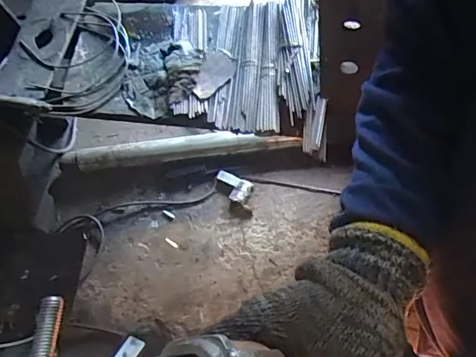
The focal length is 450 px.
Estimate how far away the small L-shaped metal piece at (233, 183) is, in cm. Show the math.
Edges: (216, 179), (251, 194)
True span: about 12.1 cm
Span in the image = sqrt((251 - 216)^2 + (194 - 179)^2) = 38 px
Depth = focal length * true span / span in the image = 450 * 12.1 / 38 = 143.3 cm
